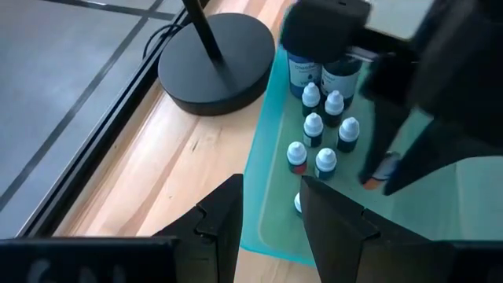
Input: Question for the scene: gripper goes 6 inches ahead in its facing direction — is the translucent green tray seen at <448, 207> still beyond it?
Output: No.
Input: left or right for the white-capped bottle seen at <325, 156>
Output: Right.
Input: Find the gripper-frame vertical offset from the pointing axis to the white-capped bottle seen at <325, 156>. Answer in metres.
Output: Down 0.030 metres.
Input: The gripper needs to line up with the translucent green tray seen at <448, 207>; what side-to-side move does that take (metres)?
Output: Right 0.159 metres.
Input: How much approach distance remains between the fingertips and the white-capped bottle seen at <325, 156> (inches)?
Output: Approximately 4.2 inches.
